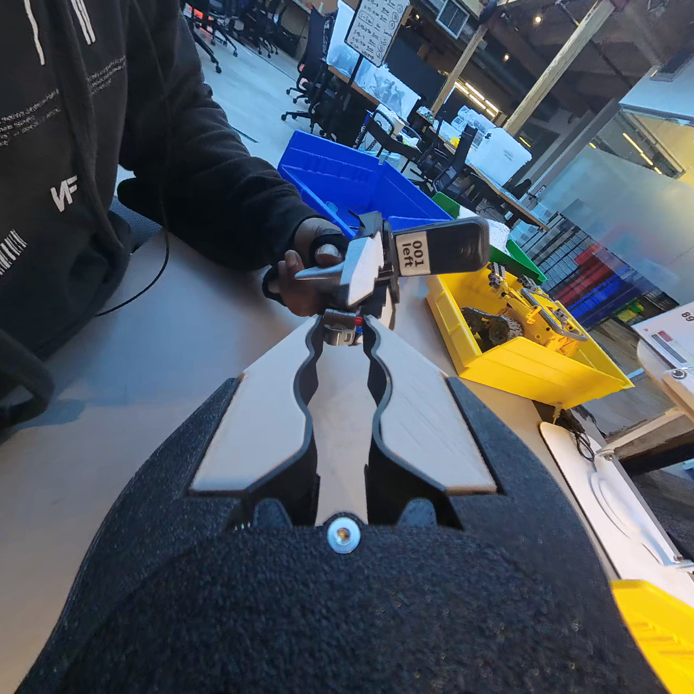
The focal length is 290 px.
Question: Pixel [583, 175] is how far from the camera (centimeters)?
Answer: 474.8 cm.

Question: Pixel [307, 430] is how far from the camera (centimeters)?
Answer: 7.6 cm.

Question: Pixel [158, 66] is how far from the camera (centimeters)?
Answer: 23.4 cm.

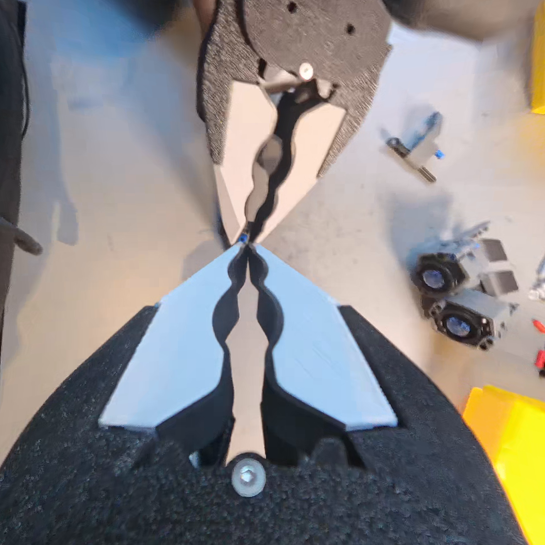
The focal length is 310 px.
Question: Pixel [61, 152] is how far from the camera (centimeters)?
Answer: 20.3 cm.

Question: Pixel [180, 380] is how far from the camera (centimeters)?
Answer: 7.0 cm.

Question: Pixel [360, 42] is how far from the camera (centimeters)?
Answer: 14.9 cm.

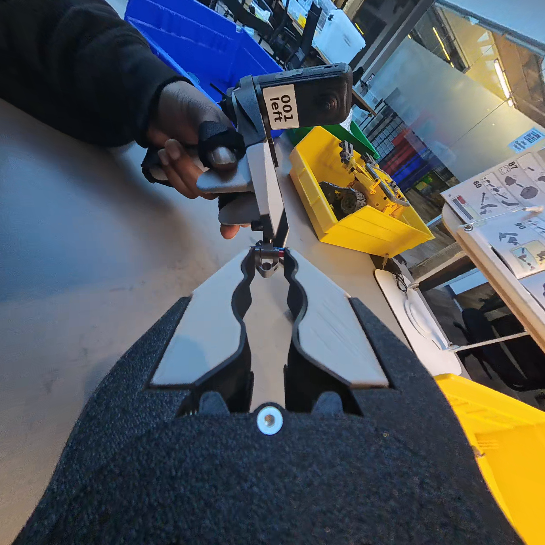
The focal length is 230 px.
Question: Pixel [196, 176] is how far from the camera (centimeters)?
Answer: 20.5 cm.

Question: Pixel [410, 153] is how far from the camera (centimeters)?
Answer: 443.9 cm.

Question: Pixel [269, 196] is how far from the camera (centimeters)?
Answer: 14.7 cm.

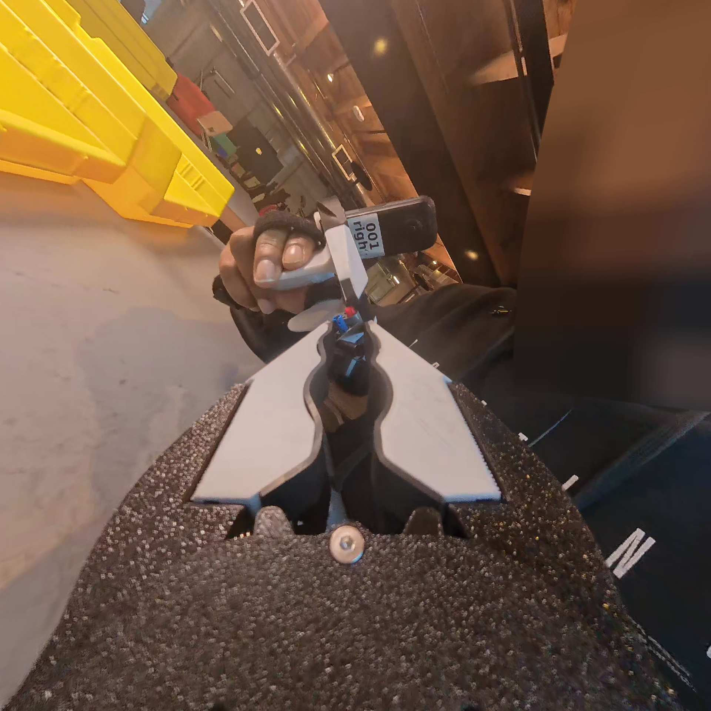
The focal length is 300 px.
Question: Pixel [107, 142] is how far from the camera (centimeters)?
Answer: 29.0 cm.

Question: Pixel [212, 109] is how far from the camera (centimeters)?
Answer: 263.9 cm.

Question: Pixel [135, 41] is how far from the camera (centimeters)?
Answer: 64.6 cm.

